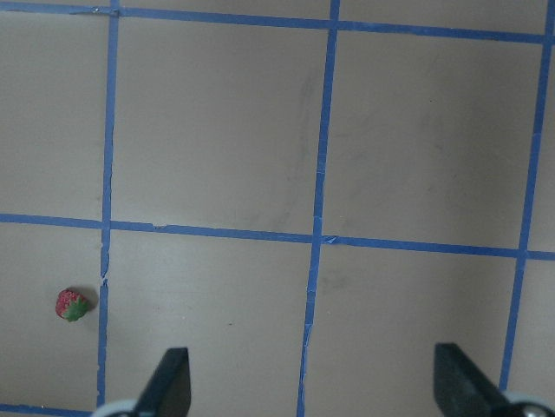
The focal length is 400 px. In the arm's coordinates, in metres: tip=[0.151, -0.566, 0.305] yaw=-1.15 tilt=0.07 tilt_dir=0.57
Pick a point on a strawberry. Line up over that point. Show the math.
Strawberry: at (72, 306)
Spot straight below the gripper: (295, 250)
Gap right in the image: about -0.253 m
Gap up in the image: about -0.054 m
Image right, in the arm's axes = (cos(yaw), sin(yaw)) = (cos(-1.15), sin(-1.15)) = (0.408, -0.913)
Image up, in the arm's axes = (-sin(yaw), cos(yaw)) = (0.913, 0.408)
Move = gap right * image right + gap up * image up = -0.253 * (0.408, -0.913) + (-0.054) * (0.913, 0.408) = (-0.153, 0.209) m
Target = tip + move = (0.151, -0.566) + (-0.153, 0.209) = (-0.002, -0.357) m
Distance to move = sqrt((-0.153)^2 + 0.209^2) = 0.259 m
Already lined up (within 0.02 m)? 0.259 >= 0.02, so no
